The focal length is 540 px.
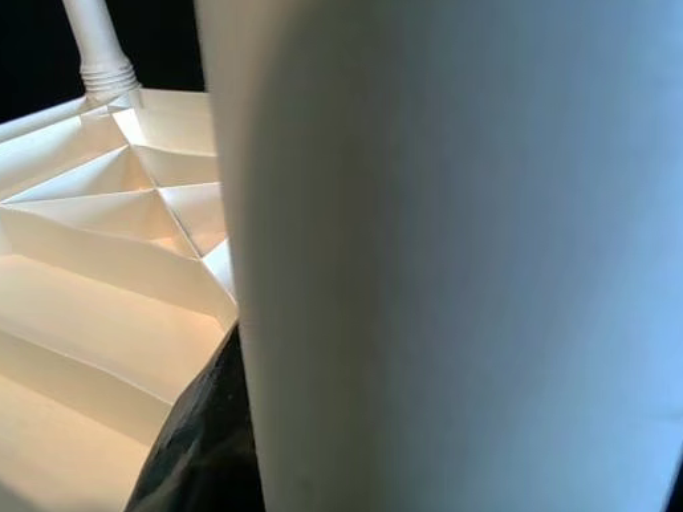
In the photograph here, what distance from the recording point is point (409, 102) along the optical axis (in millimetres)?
44

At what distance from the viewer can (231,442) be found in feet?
0.209

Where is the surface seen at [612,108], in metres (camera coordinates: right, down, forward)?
(0.022, -0.012, 0.041)

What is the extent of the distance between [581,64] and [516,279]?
0.019 meters

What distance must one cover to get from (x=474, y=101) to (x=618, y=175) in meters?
0.014

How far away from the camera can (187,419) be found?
67 millimetres

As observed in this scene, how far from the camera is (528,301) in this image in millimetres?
48

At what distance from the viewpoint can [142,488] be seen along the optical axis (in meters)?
0.064

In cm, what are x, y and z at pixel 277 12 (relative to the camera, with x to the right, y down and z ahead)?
(-0.5, -2.1, 4.6)

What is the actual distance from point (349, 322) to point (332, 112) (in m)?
0.020

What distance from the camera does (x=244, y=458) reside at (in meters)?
0.063

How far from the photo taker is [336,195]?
0.050m

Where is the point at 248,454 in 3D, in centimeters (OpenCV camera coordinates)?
(-1.0, 2.2, 6.3)

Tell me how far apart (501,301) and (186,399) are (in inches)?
1.69

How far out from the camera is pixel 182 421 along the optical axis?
67 mm

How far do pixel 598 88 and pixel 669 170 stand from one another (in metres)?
0.010

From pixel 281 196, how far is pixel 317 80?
0.012m

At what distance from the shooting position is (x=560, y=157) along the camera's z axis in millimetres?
43
